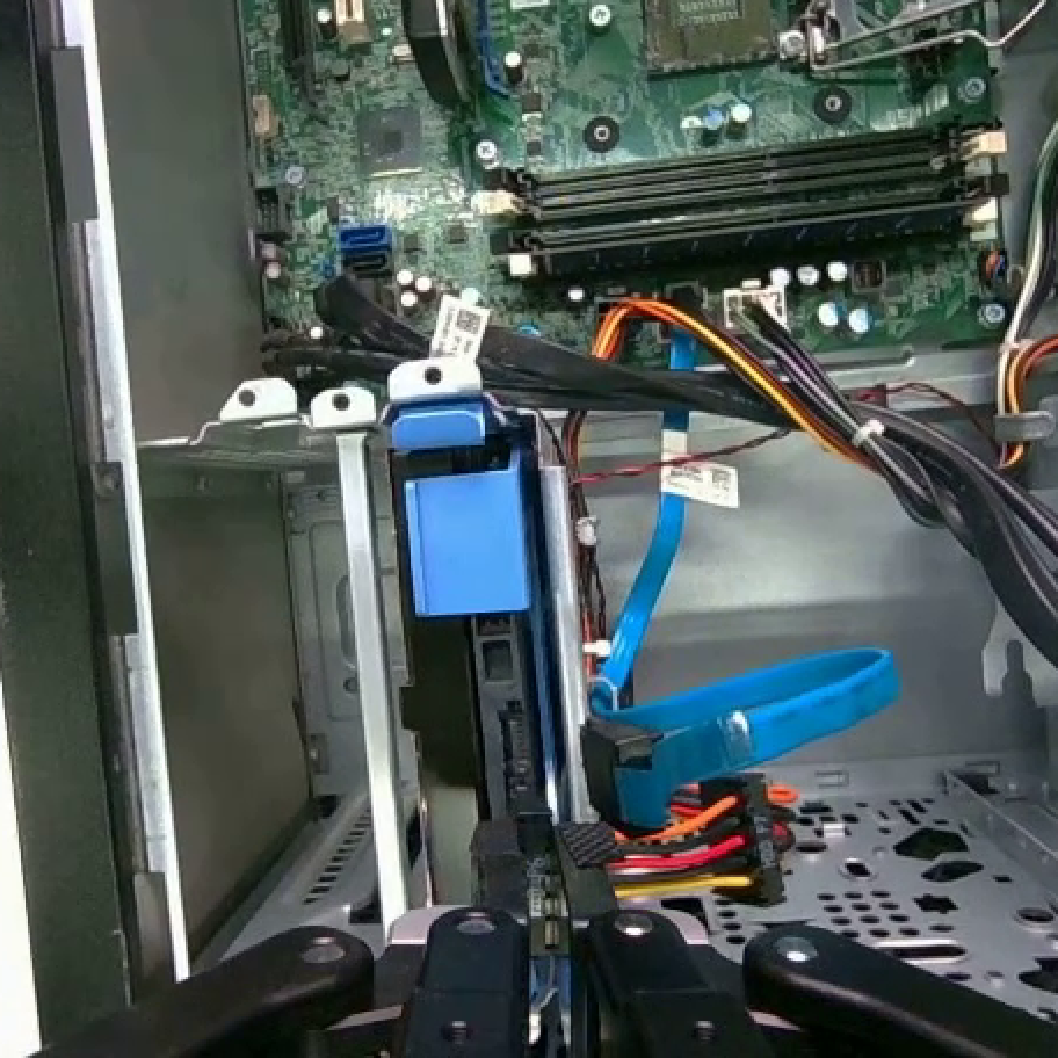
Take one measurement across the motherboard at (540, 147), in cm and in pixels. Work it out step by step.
True size ≈ 24.1 cm
Endpoints: (254, 147), (1003, 147)
Apparent size = 1003 - 254 = 749 px
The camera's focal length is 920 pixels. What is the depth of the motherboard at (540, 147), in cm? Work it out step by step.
Depth = focal length × true size / apparent size = 920 × 24.1 / 749 = 29.6 cm
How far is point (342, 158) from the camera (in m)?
0.32
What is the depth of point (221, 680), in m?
0.25
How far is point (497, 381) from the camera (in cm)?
24.9
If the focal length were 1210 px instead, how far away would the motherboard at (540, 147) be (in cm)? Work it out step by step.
Depth = focal length × true size / apparent size = 1210 × 24.1 / 749 = 38.9 cm
